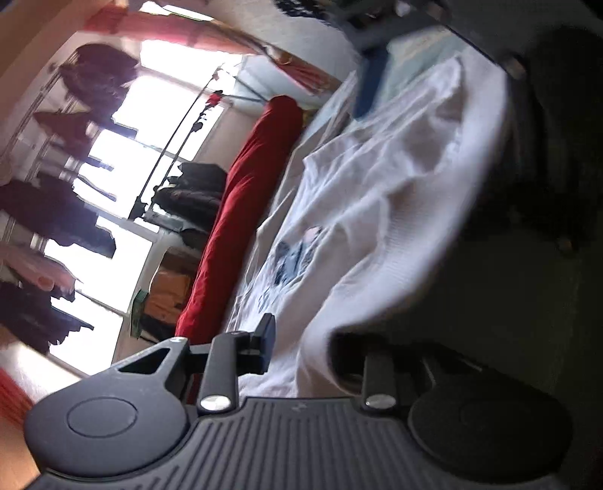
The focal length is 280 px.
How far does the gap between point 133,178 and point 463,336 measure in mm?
2831

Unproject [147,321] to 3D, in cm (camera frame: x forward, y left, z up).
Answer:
(176.6, 107.3, -48.6)

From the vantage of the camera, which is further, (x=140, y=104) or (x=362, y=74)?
(x=140, y=104)

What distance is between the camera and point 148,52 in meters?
2.077

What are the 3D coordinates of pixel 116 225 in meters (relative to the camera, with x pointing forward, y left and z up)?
(2.247, 1.711, 0.264)

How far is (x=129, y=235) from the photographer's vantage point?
2.294 meters

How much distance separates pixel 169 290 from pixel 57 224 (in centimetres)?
103.9

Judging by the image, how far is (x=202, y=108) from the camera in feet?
7.858

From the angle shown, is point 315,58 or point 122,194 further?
point 122,194

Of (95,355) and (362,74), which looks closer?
(362,74)

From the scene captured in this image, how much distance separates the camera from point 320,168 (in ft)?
1.290

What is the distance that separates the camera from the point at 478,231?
0.120m

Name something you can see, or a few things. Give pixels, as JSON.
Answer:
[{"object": "white T-shirt", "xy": [376, 195]}]

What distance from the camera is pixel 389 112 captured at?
0.263 meters

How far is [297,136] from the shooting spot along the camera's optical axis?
0.915m

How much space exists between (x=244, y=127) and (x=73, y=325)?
242.3 centimetres

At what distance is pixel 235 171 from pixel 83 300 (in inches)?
90.72

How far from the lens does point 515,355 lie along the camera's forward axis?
0.262 ft
